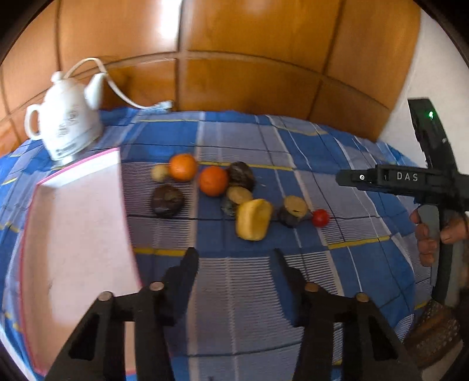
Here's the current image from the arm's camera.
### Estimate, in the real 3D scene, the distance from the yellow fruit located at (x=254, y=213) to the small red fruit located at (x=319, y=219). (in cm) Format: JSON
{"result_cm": 9.9}

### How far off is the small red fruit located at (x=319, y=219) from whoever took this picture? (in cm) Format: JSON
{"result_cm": 22.6}

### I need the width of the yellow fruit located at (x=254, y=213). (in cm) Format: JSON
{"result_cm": 4.0}

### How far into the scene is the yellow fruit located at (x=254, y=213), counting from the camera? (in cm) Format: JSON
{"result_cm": 19.9}

